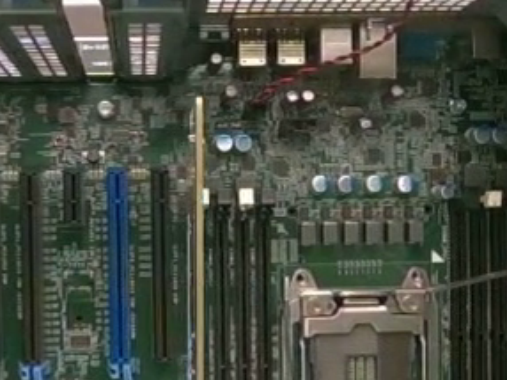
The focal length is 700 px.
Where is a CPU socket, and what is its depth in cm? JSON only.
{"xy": [362, 345], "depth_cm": 33.5}
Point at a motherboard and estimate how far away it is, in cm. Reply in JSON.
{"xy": [220, 251], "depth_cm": 33.2}
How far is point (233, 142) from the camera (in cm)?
33.5
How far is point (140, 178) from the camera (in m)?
0.334
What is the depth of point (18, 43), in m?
0.261
